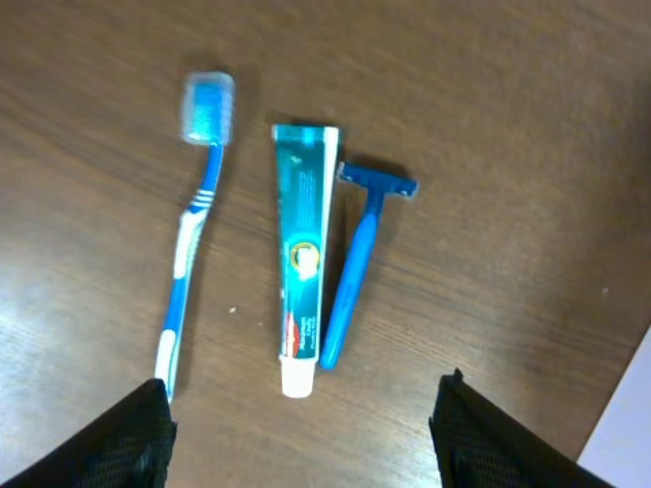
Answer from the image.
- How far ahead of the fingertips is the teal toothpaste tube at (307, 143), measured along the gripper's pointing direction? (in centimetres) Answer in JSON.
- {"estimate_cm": 16.2}
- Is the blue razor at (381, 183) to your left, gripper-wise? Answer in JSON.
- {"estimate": false}
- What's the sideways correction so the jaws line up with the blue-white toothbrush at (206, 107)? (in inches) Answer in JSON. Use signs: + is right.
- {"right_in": -2.0}
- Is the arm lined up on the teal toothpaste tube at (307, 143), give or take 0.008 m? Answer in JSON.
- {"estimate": false}
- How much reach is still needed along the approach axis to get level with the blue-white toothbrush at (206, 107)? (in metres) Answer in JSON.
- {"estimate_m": 0.163}
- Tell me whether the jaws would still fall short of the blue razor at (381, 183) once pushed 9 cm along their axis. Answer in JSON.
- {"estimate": true}
